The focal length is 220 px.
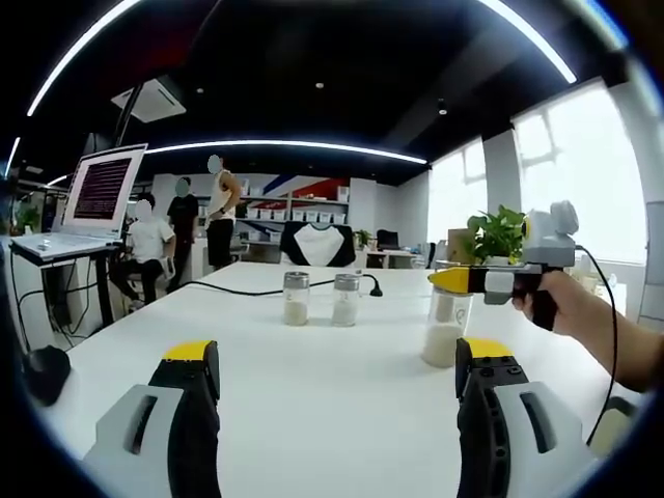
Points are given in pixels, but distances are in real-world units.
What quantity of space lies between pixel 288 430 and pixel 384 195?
5327 millimetres

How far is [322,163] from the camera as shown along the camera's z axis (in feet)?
15.65

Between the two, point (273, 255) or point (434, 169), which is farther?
point (273, 255)

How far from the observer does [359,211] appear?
16.684ft

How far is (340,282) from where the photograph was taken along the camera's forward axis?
0.37m

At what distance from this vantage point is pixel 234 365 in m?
0.21

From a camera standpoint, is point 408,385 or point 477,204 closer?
point 408,385

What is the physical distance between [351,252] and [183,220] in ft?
8.39

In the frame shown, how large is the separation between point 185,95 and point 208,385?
10.820 feet

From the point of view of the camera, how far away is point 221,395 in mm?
148

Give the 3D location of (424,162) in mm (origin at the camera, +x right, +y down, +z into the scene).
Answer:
(1669, -1645, 3817)

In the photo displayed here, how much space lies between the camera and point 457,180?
10.520 ft

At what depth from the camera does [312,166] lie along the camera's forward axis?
4.95 meters

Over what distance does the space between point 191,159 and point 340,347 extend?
5529 millimetres

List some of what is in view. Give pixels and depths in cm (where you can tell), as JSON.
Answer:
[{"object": "table", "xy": [311, 384], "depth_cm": 19.5}, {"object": "plant", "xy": [496, 234], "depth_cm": 75.8}, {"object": "stand", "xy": [104, 291]}, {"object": "black cable", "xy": [252, 294]}]

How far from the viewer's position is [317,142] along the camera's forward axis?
11.332 ft

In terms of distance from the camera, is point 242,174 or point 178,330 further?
point 242,174

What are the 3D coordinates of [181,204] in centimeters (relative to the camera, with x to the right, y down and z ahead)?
(-225.1, -59.5, 248.0)
